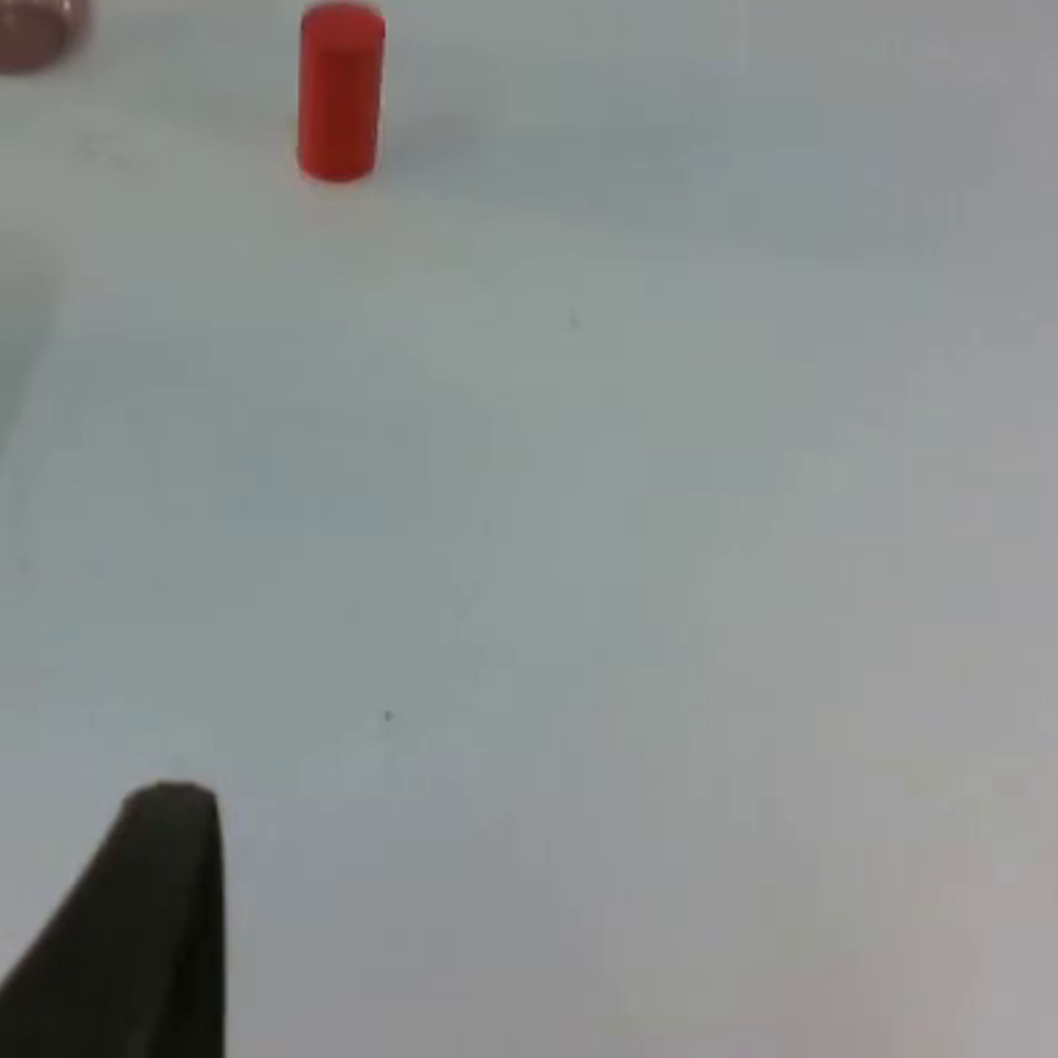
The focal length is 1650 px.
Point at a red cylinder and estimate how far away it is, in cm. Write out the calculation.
Location: (343, 28)
Endpoints: (337, 180), (344, 1)
Span in pixels = √((344 - 337)² + (180 - 1)²) = 179 px
Physical span ≈ 6.4 cm
Distance from the camera = focal length × physical span / span in pixels = 1650 × 6.4 / 179 = 59.0 cm
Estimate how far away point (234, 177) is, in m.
0.603
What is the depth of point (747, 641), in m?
0.469
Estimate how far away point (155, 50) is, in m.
0.654
